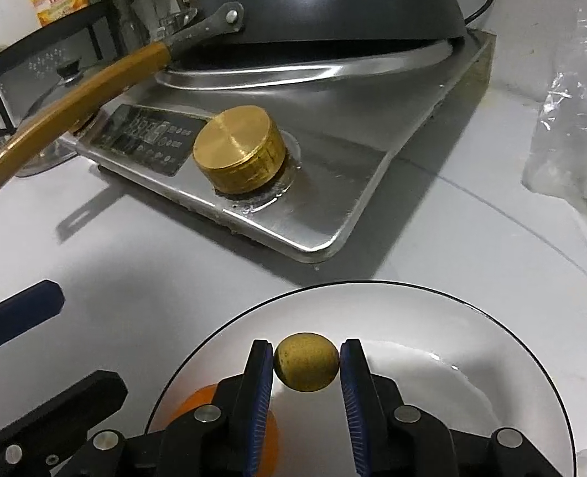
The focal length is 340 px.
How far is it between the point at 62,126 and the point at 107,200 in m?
0.102

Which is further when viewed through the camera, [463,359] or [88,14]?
[88,14]

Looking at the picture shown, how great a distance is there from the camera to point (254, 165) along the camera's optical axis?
135 mm

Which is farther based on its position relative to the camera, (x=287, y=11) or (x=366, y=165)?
(x=287, y=11)

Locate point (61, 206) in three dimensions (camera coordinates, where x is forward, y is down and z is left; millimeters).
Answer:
(301, -37, 247)

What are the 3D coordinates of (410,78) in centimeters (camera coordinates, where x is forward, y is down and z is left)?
(20.0, -10.8, -7.6)

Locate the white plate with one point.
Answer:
(521, 341)

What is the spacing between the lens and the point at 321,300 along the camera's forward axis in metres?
0.153

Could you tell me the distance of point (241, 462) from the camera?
64mm

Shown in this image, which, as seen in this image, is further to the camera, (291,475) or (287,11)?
(287,11)

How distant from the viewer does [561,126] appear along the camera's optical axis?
18.1cm

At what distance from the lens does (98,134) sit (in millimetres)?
240

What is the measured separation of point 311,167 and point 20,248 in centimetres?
31.3

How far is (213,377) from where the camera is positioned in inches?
5.36

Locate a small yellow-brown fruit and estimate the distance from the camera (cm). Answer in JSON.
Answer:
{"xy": [306, 361], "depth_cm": 11.5}

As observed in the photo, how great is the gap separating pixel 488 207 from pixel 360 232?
0.336ft

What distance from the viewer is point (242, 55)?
0.233m

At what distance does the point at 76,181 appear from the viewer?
1.079 ft

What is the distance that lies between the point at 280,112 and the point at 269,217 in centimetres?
7.4
